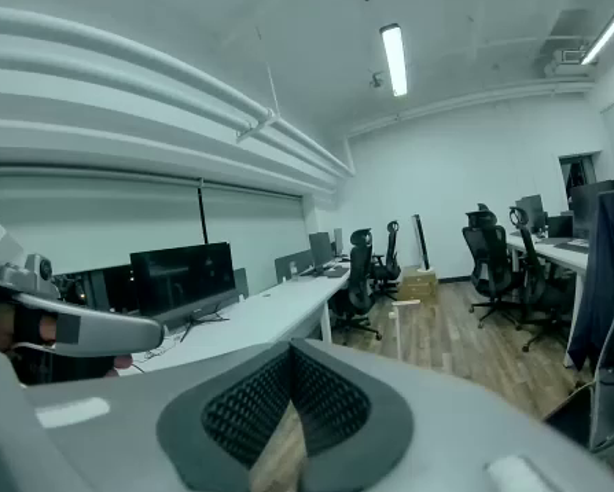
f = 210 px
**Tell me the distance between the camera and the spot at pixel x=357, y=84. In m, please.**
2.57

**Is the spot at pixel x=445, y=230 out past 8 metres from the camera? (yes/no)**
no

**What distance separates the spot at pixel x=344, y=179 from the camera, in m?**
3.45

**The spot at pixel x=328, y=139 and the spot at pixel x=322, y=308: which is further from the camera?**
spot at pixel x=328, y=139

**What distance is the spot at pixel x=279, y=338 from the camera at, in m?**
0.93

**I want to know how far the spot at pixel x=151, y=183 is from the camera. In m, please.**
1.21

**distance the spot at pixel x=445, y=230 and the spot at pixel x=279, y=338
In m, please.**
3.30

